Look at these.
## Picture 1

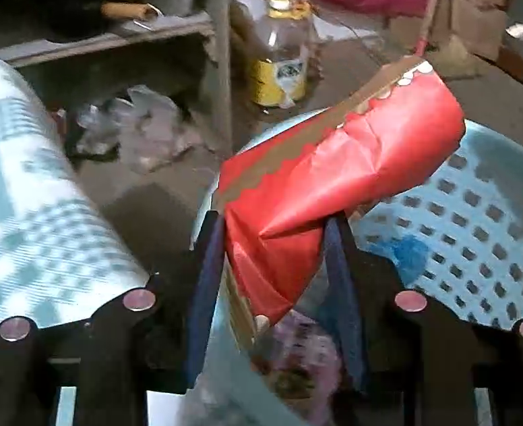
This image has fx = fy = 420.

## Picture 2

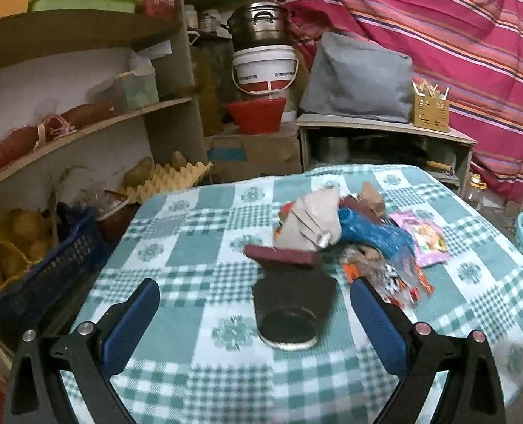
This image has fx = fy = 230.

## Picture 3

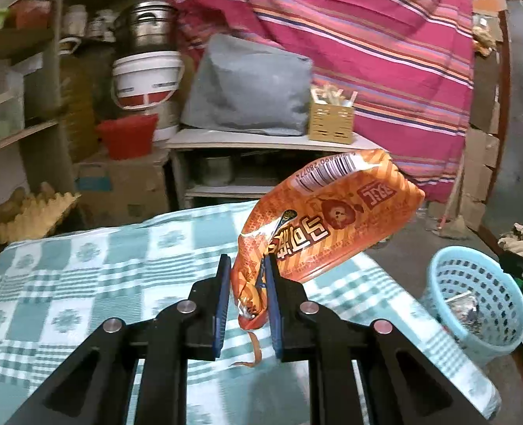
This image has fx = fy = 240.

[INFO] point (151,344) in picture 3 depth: 5.5 centimeters
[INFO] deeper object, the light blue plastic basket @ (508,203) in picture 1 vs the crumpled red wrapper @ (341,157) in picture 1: the light blue plastic basket
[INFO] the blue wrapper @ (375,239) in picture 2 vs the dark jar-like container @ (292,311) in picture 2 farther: the blue wrapper
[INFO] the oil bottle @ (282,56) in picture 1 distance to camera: 100.6 centimeters
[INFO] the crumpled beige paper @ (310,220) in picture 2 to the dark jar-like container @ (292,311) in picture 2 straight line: 12.3 centimeters
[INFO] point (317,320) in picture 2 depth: 17.8 centimeters
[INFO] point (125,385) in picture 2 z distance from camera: 15.6 centimeters
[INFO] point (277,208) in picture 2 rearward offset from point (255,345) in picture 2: 22.8 centimeters
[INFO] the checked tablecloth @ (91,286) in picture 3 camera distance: 28.8 centimeters
